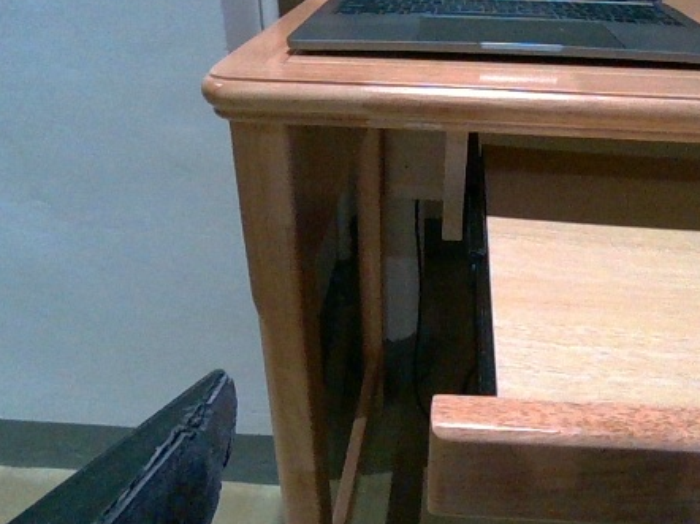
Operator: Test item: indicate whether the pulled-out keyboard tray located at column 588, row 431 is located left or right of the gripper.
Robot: right
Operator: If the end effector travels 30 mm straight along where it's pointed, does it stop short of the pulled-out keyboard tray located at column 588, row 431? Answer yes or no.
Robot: Yes
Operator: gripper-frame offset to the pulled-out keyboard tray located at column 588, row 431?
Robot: 46 mm right, 88 mm down and 82 mm forward
